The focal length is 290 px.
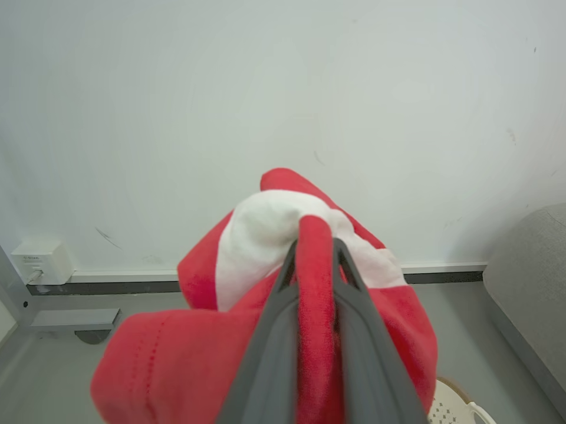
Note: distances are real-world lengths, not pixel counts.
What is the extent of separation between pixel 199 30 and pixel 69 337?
68.7 cm

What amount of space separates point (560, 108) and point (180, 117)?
786 mm

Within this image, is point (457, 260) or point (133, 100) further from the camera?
point (457, 260)

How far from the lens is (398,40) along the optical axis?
49.7cm

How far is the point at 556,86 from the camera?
20.89 inches

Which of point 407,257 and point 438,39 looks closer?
point 438,39

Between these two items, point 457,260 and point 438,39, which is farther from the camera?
point 457,260

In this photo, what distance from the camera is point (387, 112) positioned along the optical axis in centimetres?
55.8

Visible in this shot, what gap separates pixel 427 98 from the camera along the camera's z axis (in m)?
0.545

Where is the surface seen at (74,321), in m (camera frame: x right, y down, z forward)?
(-0.422, 0.223, 0.600)

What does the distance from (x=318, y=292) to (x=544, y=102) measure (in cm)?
76.1

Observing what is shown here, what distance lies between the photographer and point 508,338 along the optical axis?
578 millimetres

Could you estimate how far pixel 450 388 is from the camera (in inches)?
15.87

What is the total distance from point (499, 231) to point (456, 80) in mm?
436

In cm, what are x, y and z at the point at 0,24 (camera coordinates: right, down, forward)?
(-45.0, -30.0, 47.9)

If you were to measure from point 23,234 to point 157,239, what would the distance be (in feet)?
0.948

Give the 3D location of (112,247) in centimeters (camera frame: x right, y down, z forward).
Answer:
(-39.6, 8.4, 70.2)

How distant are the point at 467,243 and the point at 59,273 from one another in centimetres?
101.3

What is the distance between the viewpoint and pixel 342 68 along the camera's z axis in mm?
520

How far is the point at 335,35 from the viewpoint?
494 millimetres

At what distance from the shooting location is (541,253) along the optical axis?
488 mm
